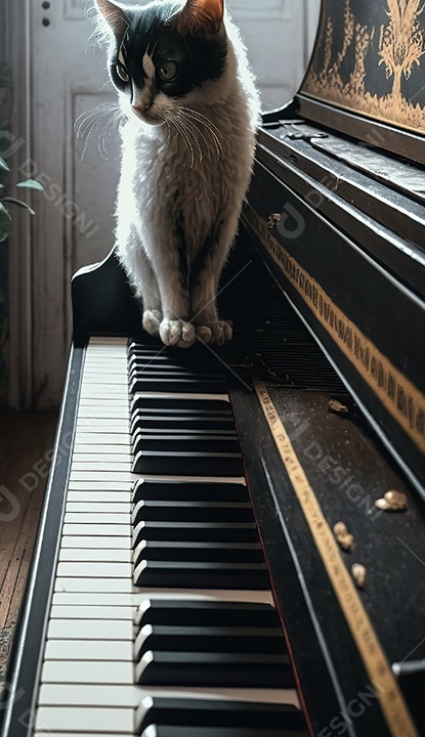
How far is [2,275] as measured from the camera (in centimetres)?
404

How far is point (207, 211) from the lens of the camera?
181 centimetres

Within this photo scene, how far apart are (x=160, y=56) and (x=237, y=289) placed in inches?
24.9

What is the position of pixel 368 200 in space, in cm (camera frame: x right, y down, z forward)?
(20, -22, 114)

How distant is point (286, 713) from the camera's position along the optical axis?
89 centimetres

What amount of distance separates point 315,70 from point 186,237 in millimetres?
686

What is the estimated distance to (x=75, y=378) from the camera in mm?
1828

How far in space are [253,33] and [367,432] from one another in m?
2.97

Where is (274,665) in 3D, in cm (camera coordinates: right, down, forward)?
(7, 32, 95)

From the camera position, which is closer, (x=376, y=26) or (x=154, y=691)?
(x=154, y=691)

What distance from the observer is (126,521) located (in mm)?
1277

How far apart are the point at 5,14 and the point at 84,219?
95cm

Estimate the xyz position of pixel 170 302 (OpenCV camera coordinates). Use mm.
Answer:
(-90, -143, 1891)

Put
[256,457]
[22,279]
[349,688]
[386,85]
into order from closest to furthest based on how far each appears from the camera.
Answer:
[349,688] < [256,457] < [386,85] < [22,279]

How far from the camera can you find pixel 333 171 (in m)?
1.36

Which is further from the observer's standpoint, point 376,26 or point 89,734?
point 376,26

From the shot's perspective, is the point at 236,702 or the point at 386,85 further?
the point at 386,85

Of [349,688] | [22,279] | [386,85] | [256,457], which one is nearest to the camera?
[349,688]

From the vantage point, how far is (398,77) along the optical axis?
1.55 m

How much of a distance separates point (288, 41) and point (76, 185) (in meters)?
1.13

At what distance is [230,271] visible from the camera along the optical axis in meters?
2.14

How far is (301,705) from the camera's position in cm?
89

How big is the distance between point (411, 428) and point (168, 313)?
1082mm
